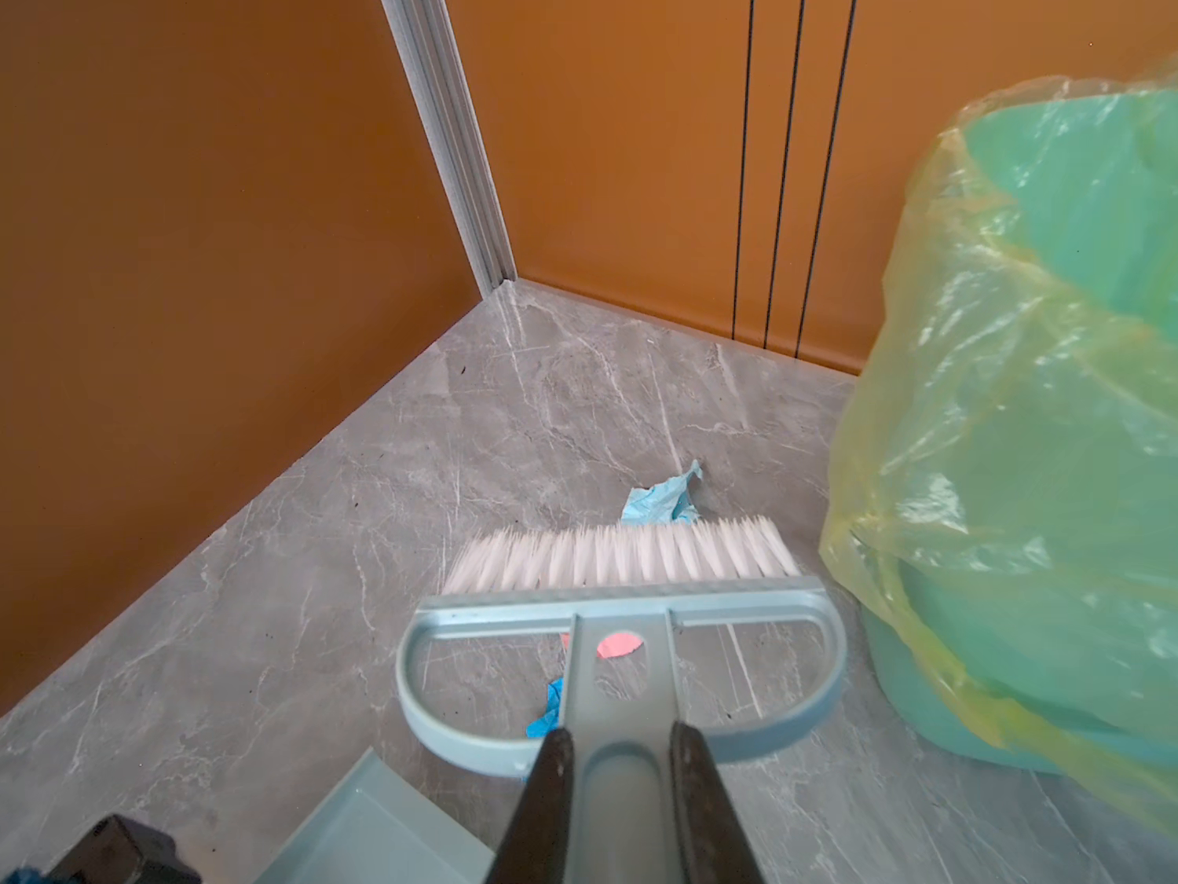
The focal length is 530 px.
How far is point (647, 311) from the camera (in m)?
0.646
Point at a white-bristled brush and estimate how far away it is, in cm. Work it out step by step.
Pixel: (627, 555)
Edge pixels: (454, 563), (784, 546)
Span in the image = √((784 − 454)² + (563 − 546)²) = 330 px
True span ≈ 8.3 cm
Distance = focal length × true span ÷ span in the image = 530 × 8.3 ÷ 330 = 13.3 cm
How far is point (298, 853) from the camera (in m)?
0.274
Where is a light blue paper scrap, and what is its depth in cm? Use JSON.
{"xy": [653, 505], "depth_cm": 42.9}
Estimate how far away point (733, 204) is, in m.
0.497
